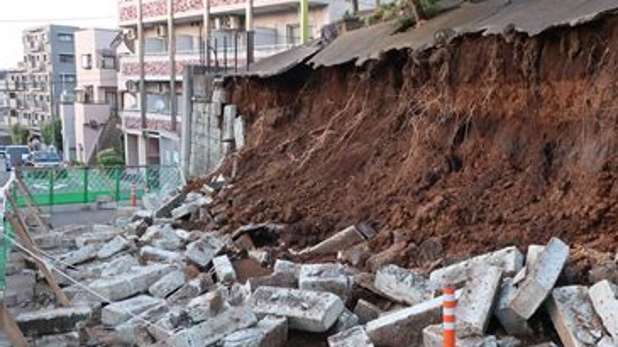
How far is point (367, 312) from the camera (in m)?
7.312
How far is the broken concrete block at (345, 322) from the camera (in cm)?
707.4
